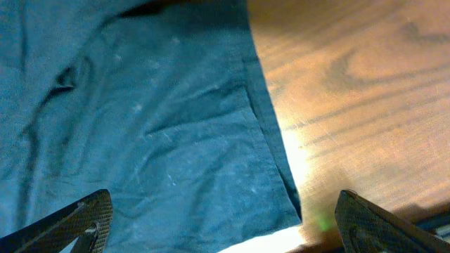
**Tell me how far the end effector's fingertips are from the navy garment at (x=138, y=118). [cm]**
18cm.

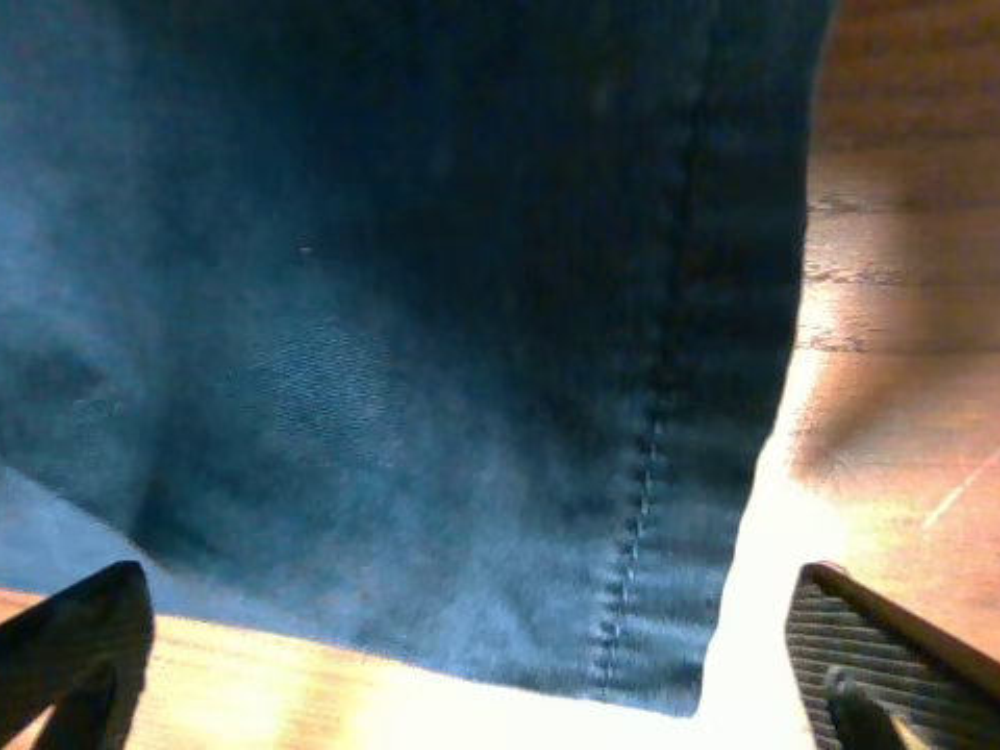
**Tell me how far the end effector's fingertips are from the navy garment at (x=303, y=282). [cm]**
5cm.

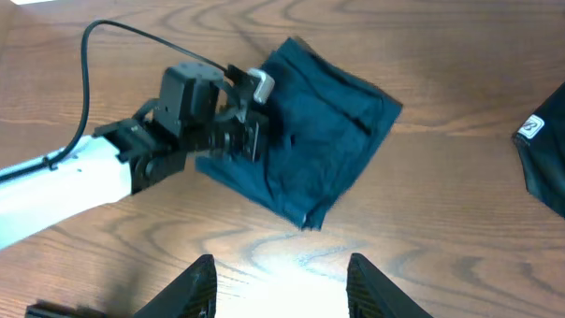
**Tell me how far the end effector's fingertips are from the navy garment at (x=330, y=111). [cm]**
44cm.

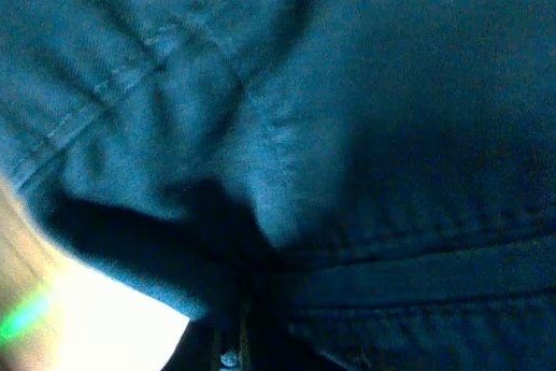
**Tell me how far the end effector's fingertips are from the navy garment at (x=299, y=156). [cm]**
5cm.

